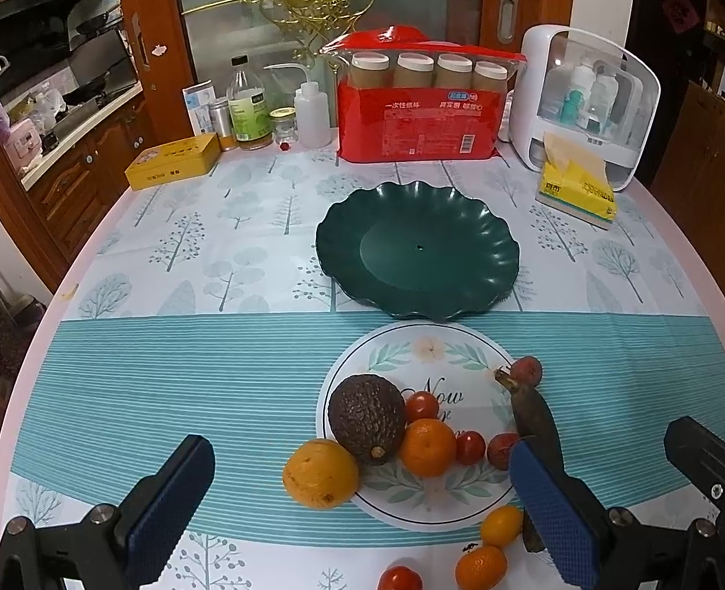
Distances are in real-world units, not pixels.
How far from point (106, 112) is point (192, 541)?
186.9 cm

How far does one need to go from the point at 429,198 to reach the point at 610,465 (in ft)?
1.309

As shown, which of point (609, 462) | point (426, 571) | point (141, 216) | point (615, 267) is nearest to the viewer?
point (426, 571)

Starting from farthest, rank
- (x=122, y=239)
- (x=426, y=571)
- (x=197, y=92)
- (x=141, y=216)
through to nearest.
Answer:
(x=197, y=92)
(x=141, y=216)
(x=122, y=239)
(x=426, y=571)

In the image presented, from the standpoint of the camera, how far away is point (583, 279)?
405 millimetres

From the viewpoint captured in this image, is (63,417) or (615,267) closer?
(63,417)

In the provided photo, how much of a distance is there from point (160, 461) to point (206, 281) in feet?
0.733

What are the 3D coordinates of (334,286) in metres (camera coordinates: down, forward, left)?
(-0.010, 0.396, 0.031)

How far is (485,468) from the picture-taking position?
0.260 m

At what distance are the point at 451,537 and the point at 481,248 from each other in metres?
0.326

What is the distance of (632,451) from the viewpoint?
0.253m

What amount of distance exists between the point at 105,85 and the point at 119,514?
90.13 inches

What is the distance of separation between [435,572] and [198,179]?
2.228ft

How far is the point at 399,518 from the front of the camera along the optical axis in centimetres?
23.6

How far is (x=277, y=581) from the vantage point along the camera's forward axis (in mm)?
199

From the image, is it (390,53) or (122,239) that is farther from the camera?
(122,239)

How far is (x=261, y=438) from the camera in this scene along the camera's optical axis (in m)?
0.281

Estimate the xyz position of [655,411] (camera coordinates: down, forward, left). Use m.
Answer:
(0.115, 0.277, -0.327)

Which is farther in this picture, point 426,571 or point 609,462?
point 609,462

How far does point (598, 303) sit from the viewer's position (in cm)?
37.7

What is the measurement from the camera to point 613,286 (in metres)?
0.399

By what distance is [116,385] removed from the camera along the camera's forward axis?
0.313 metres

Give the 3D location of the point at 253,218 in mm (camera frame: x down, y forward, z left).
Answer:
(-113, 488, 155)
